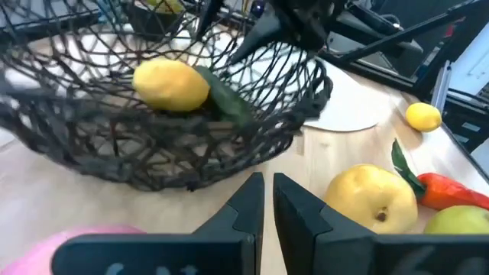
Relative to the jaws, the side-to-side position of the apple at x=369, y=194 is 0.095 meters right.
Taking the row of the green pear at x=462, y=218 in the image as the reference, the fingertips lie above it.
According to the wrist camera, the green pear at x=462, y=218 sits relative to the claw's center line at 0.082 meters down.
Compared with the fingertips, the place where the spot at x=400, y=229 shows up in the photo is lower.
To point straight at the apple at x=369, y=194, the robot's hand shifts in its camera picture down.
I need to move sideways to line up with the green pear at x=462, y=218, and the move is 0.177 meters right.
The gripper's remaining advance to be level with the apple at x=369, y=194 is 0.086 meters.
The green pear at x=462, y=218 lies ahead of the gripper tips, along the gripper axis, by 0.081 meters.
